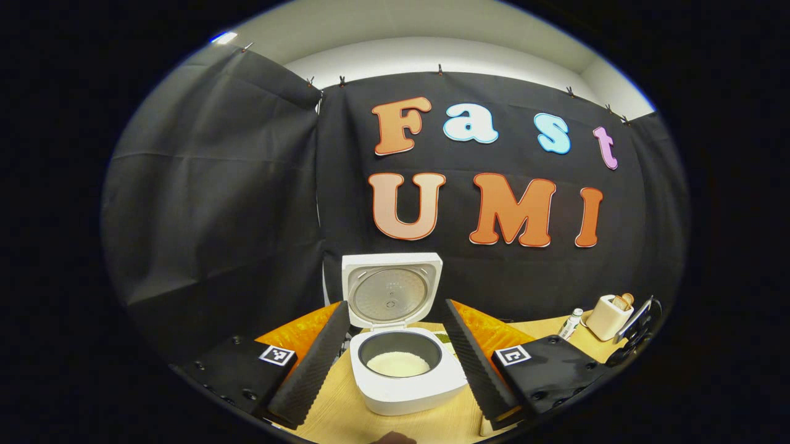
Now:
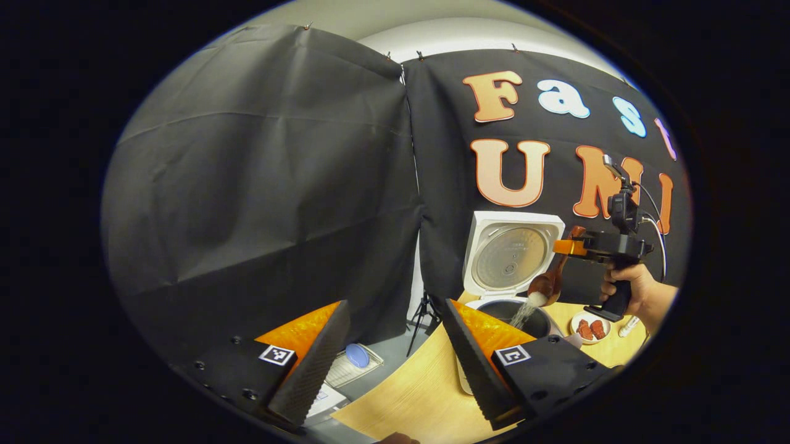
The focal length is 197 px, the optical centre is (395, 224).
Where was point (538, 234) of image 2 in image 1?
[412, 272]
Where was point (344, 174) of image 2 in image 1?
[239, 213]
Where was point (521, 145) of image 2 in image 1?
[416, 178]
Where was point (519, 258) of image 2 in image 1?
[398, 294]
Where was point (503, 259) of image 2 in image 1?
[382, 297]
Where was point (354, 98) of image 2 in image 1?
[259, 132]
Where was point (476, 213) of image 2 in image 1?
[344, 258]
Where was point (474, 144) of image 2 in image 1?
[371, 179]
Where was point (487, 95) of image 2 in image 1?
[391, 126]
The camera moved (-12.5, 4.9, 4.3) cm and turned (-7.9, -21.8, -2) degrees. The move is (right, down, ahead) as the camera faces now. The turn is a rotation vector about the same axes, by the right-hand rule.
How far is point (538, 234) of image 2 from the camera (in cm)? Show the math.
Same point in image 1: (412, 272)
Lens distortion: too large to triangulate
Depth ~ 36.2 cm
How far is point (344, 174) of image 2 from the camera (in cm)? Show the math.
Same point in image 1: (239, 213)
Lens distortion: too large to triangulate
Depth ~ 59.0 cm
